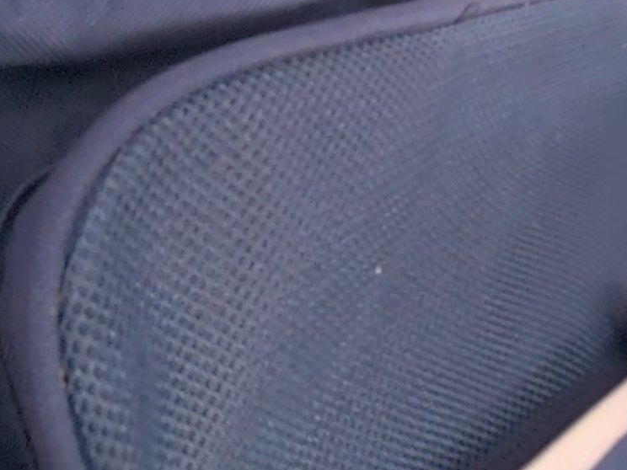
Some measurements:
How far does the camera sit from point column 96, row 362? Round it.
approximately 7 centimetres
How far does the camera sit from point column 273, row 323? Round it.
approximately 10 centimetres
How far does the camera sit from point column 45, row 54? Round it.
approximately 9 centimetres
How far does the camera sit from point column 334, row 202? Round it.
approximately 11 centimetres
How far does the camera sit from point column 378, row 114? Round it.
approximately 12 centimetres
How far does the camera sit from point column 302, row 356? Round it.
approximately 10 centimetres
